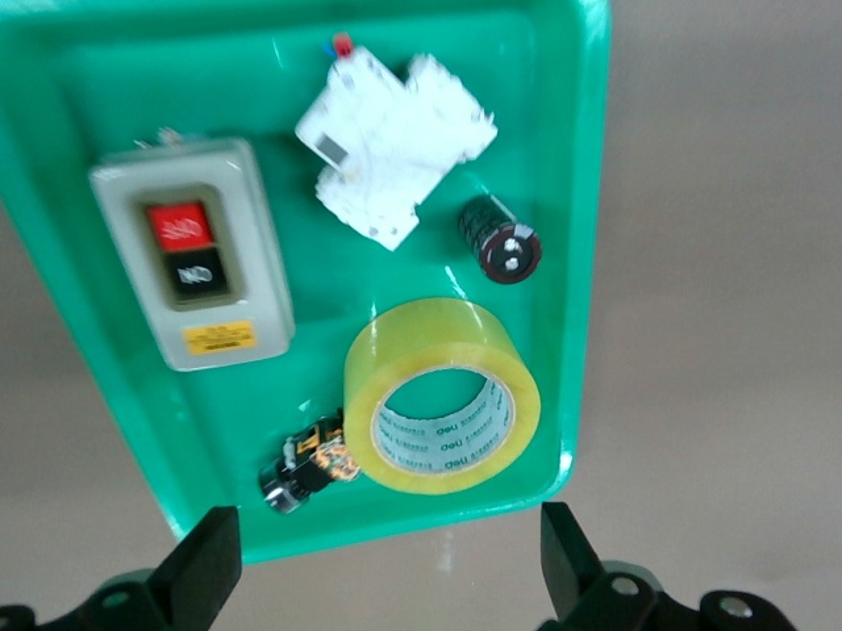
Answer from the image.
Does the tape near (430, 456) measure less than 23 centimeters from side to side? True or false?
True.

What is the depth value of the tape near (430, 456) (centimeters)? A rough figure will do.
Roughly 32 centimeters.

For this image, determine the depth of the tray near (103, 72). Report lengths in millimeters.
Roughly 215 millimeters.

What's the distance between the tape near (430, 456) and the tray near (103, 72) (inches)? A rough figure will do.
Roughly 10 inches.

